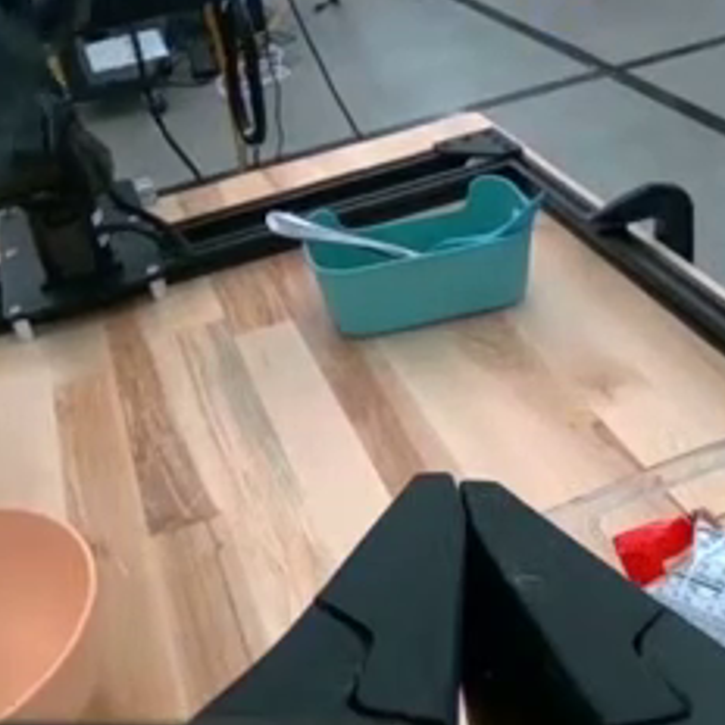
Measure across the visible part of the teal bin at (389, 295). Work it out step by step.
True size ~ 14.5 cm
Edge pixels: (330, 306), (534, 226)
Size in pixels = sqrt((534 - 330)**2 + (306 - 226)**2) = 219 px
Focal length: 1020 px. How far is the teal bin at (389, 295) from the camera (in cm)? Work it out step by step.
Depth = focal length * true size / size in pixels = 1020 * 14.5 / 219 = 67.5 cm
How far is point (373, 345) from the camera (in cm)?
69.2
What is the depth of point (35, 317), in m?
0.770
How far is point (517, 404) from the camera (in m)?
0.614
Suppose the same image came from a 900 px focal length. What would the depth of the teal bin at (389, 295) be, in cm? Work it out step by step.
Depth = focal length * true size / size in pixels = 900 * 14.5 / 219 = 59.6 cm
